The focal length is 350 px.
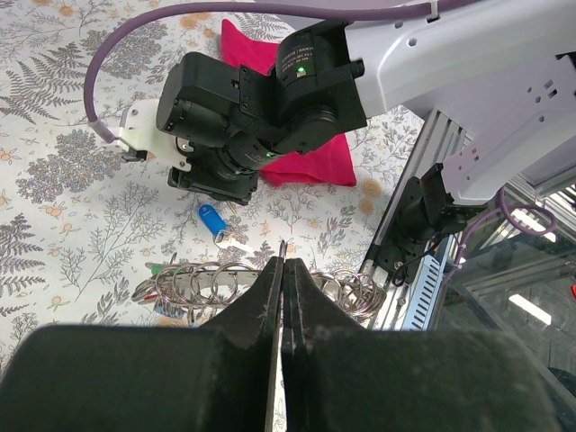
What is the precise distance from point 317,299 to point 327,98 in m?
0.194

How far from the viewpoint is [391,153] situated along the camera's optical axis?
2.151 ft

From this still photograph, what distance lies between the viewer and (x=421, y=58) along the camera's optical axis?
23.9 cm

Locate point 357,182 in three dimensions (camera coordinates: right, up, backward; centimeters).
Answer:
(11.6, 6.6, -60.1)

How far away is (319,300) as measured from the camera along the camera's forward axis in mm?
95

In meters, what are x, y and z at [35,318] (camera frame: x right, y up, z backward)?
(-0.276, -0.106, -0.375)

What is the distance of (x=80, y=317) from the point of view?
0.389 meters

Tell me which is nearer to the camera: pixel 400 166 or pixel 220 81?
pixel 220 81

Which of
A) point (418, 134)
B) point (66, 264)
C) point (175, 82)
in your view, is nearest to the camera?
point (175, 82)

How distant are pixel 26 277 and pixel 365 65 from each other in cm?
41.3

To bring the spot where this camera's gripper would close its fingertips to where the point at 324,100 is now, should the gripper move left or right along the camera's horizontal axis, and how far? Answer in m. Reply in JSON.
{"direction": "right", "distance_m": 0.029}

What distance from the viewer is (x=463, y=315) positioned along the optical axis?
1.852ft

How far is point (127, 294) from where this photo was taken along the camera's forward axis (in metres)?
0.413

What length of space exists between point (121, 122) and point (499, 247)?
0.661 metres

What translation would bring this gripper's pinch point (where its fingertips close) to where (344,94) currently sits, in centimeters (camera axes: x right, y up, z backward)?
(4.3, 11.0, -10.2)

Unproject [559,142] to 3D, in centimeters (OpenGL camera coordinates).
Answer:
(26.8, 7.8, -34.4)

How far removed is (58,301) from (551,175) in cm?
90.6

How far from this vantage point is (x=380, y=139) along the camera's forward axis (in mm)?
662

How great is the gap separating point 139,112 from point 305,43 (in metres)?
0.179

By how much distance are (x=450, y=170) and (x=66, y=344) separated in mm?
489

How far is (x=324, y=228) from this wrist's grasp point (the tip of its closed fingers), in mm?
396

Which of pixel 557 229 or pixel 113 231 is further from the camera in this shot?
pixel 557 229

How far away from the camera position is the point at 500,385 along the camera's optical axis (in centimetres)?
3.0

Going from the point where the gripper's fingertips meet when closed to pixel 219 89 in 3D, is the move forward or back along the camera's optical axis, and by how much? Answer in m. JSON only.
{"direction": "forward", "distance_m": 0.114}

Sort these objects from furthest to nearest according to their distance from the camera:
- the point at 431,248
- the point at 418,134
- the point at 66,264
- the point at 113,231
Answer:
the point at 418,134
the point at 431,248
the point at 113,231
the point at 66,264

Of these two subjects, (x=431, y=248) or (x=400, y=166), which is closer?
(x=431, y=248)

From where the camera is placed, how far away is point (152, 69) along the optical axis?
0.553 meters
